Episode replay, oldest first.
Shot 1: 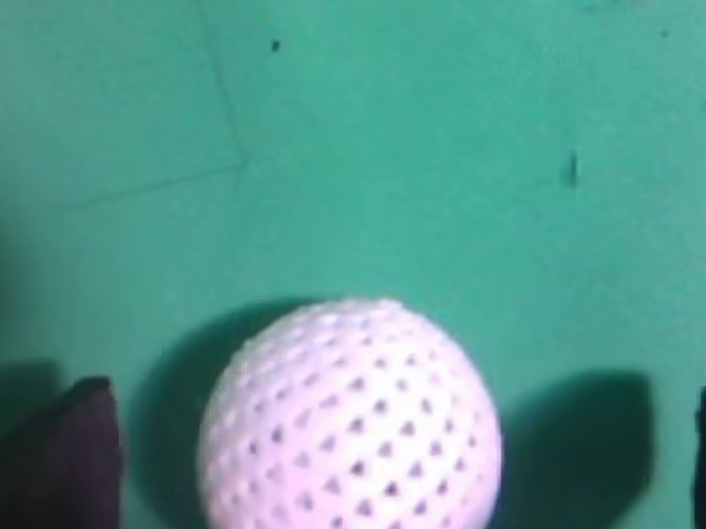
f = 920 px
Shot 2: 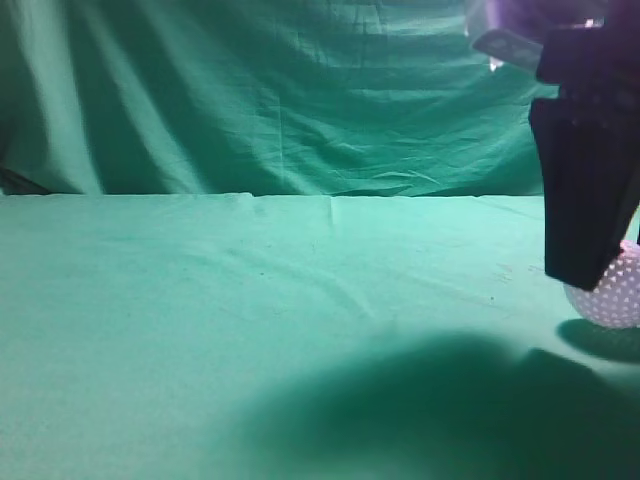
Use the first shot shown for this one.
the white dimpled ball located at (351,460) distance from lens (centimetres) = 11.8
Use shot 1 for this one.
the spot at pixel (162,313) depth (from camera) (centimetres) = 15.3
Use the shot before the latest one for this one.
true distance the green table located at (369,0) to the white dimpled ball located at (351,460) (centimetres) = 6.4
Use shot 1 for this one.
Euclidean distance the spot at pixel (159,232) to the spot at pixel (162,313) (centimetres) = 1.3
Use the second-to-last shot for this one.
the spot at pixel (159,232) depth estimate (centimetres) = 14.9
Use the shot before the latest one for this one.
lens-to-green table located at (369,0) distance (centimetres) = 13.2
